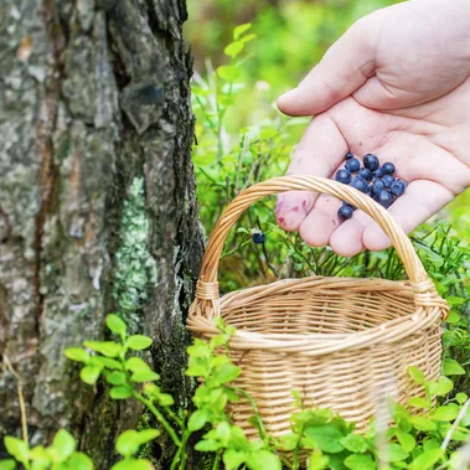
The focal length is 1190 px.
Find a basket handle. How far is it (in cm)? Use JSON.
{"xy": [321, 187], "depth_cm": 73.1}
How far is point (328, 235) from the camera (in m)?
0.82
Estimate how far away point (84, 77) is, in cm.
66.0
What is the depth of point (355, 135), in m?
0.90
